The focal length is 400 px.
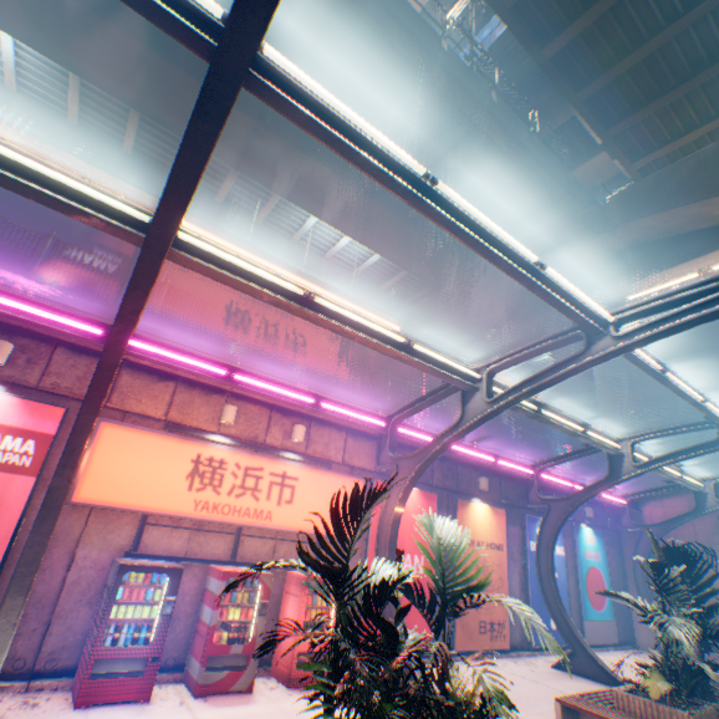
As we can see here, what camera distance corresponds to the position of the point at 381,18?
36.6ft

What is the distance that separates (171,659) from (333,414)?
6.01 metres

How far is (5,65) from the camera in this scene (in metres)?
12.4

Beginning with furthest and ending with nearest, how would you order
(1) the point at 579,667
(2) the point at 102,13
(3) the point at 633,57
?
(1) the point at 579,667
(3) the point at 633,57
(2) the point at 102,13

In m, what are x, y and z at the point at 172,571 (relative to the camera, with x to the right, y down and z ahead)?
(-3.46, 3.92, 7.24)

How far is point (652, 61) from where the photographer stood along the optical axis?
1105 cm

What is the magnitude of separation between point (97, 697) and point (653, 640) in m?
21.4

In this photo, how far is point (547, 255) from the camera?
16.0m

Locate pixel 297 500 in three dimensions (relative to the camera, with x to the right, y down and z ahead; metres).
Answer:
(-1.55, 3.54, 9.90)

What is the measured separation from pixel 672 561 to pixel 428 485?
6.29 metres

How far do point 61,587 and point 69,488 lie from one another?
2.24 metres

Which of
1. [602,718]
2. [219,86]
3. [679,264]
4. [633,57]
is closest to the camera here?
[219,86]

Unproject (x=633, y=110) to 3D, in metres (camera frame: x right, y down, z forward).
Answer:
(8.23, -7.49, 12.20)

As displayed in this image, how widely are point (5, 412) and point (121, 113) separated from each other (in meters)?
11.9

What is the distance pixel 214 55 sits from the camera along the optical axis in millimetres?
3353

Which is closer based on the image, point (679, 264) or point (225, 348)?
point (225, 348)

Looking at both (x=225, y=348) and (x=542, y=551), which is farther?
(x=542, y=551)

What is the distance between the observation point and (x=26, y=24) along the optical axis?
1018cm

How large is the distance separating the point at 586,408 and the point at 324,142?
94.7 feet

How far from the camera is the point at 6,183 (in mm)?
4910

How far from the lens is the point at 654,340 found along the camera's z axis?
22.1 feet

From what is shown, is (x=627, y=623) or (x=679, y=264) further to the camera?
(x=627, y=623)

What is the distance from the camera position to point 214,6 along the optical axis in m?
3.49
